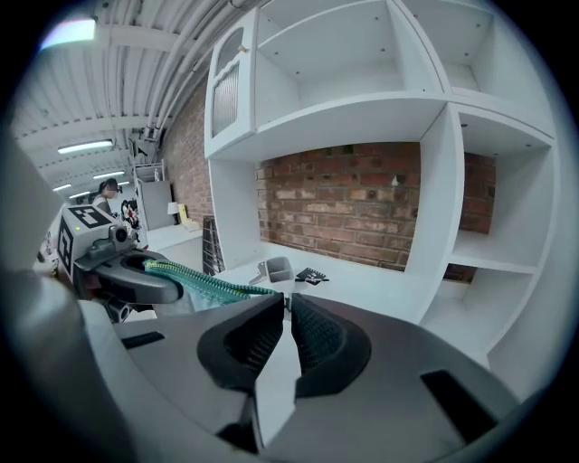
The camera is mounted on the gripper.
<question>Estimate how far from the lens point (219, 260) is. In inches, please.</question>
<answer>50 inches, roughly.</answer>
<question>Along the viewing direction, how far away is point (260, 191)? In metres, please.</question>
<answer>0.77 metres, roughly.</answer>
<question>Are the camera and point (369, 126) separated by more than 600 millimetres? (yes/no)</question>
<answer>No.</answer>
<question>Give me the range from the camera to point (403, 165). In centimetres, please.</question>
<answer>Looks like 37 centimetres.</answer>
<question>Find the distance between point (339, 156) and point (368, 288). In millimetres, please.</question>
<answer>515 millimetres</answer>
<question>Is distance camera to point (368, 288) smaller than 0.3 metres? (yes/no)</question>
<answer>No.</answer>
